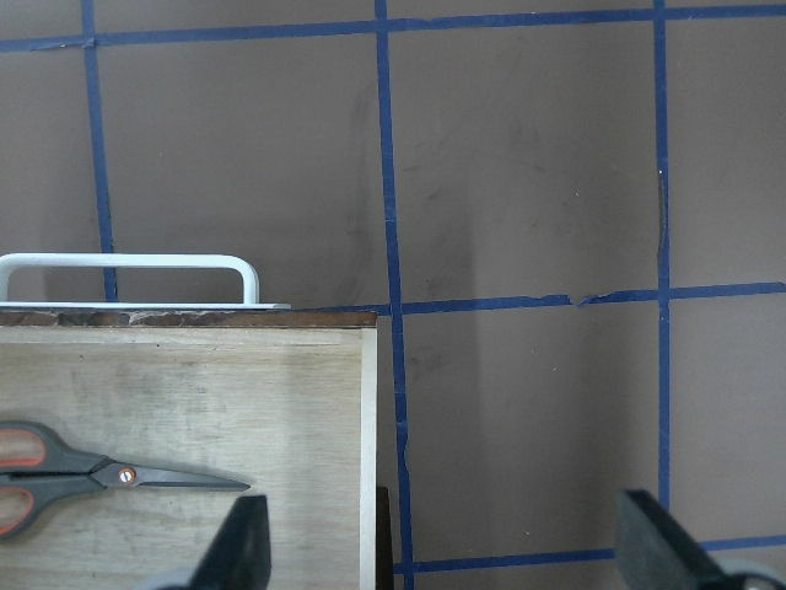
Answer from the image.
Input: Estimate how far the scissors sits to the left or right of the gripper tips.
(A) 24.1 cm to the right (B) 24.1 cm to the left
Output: B
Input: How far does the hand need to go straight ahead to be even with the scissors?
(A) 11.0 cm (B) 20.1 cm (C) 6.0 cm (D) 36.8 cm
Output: B
